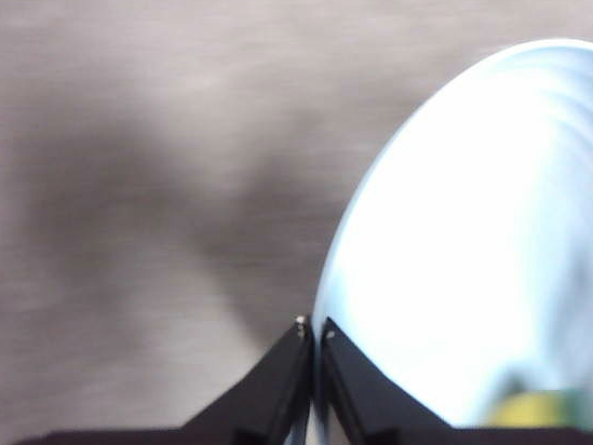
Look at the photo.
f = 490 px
Q1. is the point at (339, 186) nearer to camera compared to the point at (43, 355)
Return JSON.
A1. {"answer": false}

Q2. Of the point at (462, 293) and the point at (238, 127), which is a longer way from the camera? Return JSON.
A2. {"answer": "point at (238, 127)"}

Q3. Which one is closer to the lens, the point at (142, 261) or the point at (492, 27), in this image? Return JSON.
A3. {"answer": "point at (142, 261)"}

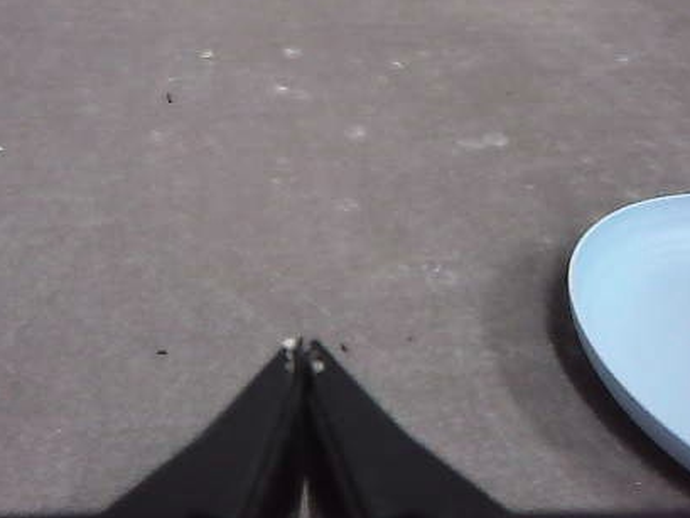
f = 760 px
Q4. is the point at (177, 341) nearer to camera compared to the point at (78, 481)
Return JSON.
A4. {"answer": false}

Q5. Of the point at (186, 314) and the point at (118, 404), which is a longer way from the camera? Return JSON.
A5. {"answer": "point at (186, 314)"}

Q6. Which one is closer to the lens, the point at (122, 400) or the point at (520, 183), in this image? Return JSON.
A6. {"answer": "point at (122, 400)"}

